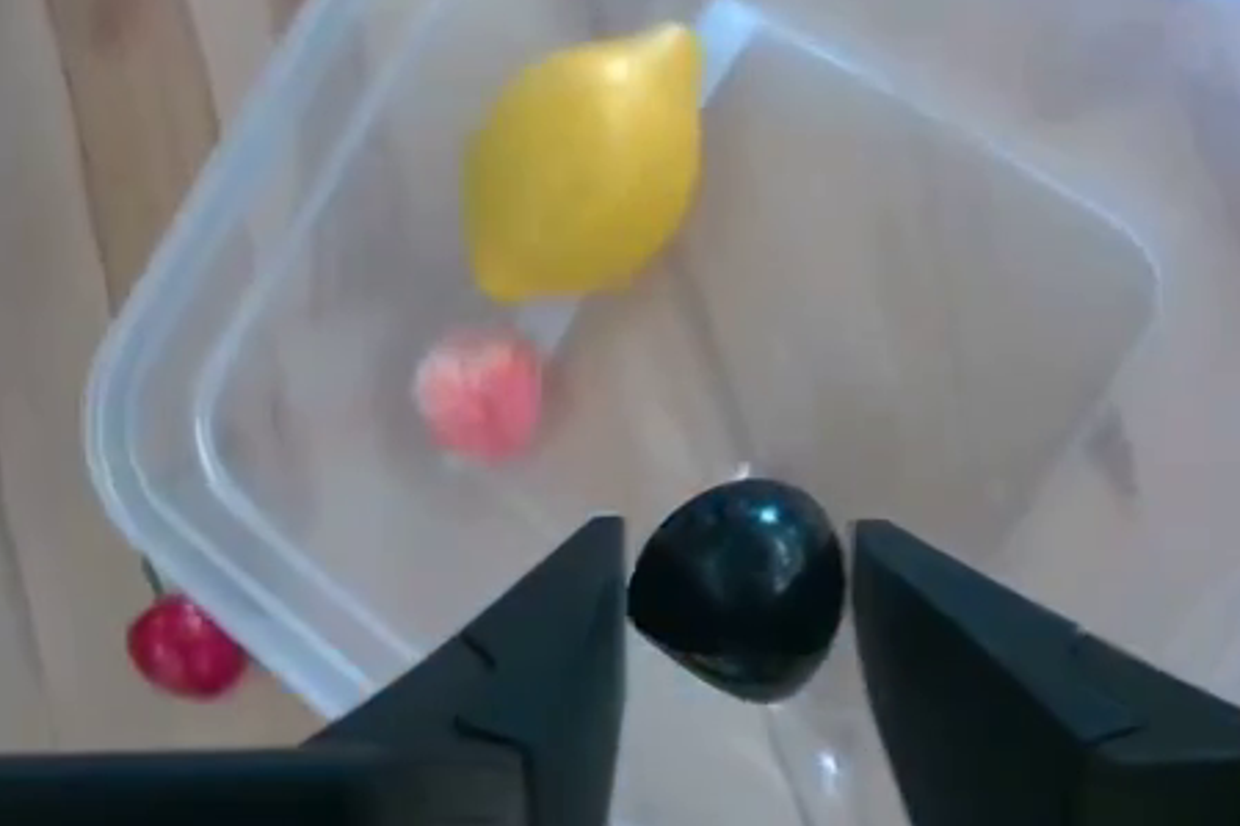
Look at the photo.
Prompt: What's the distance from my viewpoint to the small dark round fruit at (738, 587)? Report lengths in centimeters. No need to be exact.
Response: Its depth is about 12 centimeters.

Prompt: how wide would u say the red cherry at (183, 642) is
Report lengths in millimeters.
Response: Around 28 millimeters, I'd say.

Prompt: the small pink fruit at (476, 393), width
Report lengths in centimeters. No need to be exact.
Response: That'd be about 3 centimeters.

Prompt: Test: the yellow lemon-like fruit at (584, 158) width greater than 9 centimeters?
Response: No

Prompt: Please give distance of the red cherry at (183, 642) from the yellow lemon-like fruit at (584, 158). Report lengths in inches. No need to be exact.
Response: ~6 inches

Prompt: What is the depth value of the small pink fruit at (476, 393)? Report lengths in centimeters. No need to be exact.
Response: Depth: 21 centimeters.

